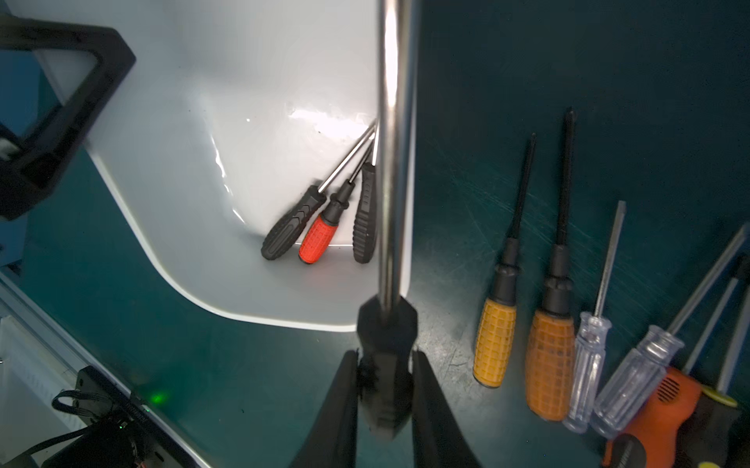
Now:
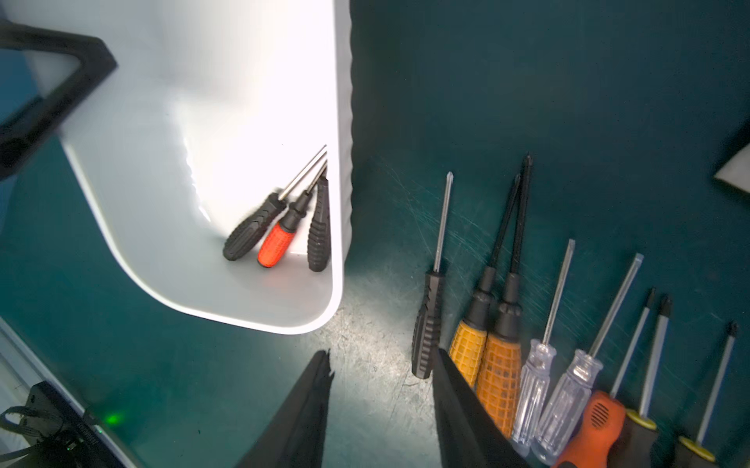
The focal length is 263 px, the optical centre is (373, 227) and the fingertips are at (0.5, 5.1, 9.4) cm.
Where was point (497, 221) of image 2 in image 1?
[554, 190]
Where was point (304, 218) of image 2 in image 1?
[347, 209]
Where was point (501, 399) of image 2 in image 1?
[556, 378]
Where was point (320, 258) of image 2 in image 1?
[367, 250]
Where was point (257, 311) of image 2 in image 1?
[298, 309]
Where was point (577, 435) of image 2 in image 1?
[642, 410]
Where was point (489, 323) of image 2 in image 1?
[534, 299]
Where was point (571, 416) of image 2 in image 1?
[640, 394]
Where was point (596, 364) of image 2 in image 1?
[677, 342]
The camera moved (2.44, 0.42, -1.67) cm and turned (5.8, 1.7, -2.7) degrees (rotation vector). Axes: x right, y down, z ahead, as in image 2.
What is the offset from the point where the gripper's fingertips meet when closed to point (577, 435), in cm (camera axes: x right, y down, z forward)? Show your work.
Same point in image 1: (642, 410)
Lens distortion: small
Corrected for the turn = (642, 410) rotated by (-5.8, -1.7, 2.7) degrees = (638, 460)
Parallax in x = 638 − 577 = 61 px
Pixels from centre = 638 − 373 = 265 px
Depth = (focal length × move right − pixels from centre × move ahead) ÷ parallax = (263 × 2.44 − 265 × (-1.67)) ÷ 61 = (641.72 − (-442.55)) ÷ 61 = 1084.27 ÷ 61 = 17.8 cm
Right of the camera ≈ 13.8 cm
Down from the camera ≈ 13.2 cm
Offset = (right, down, depth) − fingertips = (13.8, 13.2, 17.8) − (0.5, 5.1, 9.4) = (13.3, 8.1, 8.4) cm
Between the fingers? no
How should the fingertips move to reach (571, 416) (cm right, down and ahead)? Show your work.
Same point in image 1: (640, 394)
Lens distortion: small
Corrected for the turn = (640, 394) rotated by (-5.8, -1.7, 2.7) degrees = (635, 441)
Parallax in x = 635 − 571 = 64 px
Pixels from centre = 635 − 373 = 262 px
Depth = (focal length × move right − pixels from centre × move ahead) ÷ parallax = (263 × 2.44 − 262 × (-1.67)) ÷ 64 = (641.72 − (-437.54)) ÷ 64 = 1079.26 ÷ 64 = 16.9 cm
Right of the camera ≈ 12.8 cm
Down from the camera ≈ 11.4 cm
Offset = (right, down, depth) − fingertips = (12.8, 11.4, 16.9) − (0.5, 5.1, 9.4) = (12.3, 6.3, 7.5) cm
Between the fingers? no
